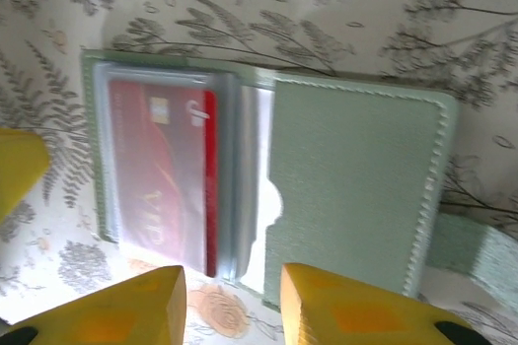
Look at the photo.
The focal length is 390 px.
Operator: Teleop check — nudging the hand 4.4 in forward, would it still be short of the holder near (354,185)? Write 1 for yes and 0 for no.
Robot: 0
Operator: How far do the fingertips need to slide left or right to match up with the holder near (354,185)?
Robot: right by 45 mm
